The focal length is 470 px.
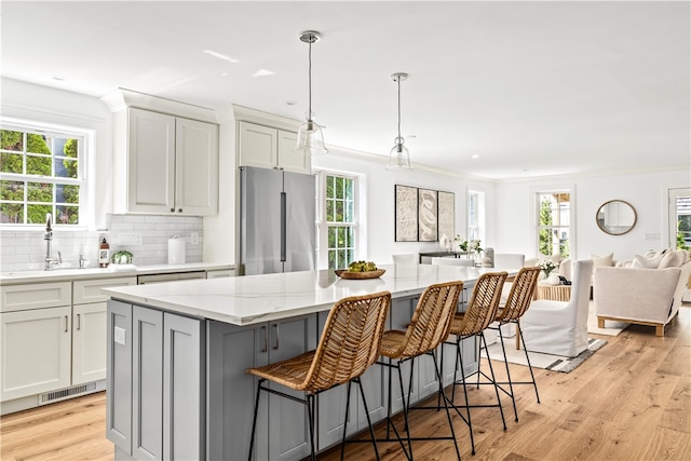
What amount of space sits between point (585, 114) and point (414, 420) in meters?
3.53

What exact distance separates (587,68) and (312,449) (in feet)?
10.5

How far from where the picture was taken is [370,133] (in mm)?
5547

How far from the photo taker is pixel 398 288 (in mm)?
2463

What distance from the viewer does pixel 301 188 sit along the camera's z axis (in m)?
5.09

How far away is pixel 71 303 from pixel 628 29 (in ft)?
13.3

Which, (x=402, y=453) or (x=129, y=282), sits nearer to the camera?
(x=402, y=453)

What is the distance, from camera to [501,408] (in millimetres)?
2916

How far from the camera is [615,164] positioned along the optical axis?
802cm

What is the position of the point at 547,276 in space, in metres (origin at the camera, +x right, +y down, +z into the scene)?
(2.82, 0.65, 6.62)

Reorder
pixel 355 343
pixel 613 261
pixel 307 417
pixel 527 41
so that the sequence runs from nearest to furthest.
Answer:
pixel 355 343 → pixel 307 417 → pixel 527 41 → pixel 613 261

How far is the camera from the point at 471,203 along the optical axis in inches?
390

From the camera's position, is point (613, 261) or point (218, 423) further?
point (613, 261)

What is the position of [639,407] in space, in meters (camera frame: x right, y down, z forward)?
(2.00, 1.21, 3.23)

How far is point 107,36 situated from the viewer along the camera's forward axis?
9.45 feet

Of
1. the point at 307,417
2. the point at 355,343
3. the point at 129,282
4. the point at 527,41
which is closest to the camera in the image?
the point at 355,343

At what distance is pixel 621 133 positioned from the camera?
18.4 feet

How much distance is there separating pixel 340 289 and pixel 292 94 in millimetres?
2213

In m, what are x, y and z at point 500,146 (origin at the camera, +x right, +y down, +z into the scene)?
(2.08, -1.13, 6.38)

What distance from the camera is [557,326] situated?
4.56 m

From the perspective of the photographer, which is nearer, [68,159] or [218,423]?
[218,423]

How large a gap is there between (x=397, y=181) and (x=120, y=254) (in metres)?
4.54

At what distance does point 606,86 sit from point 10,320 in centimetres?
474
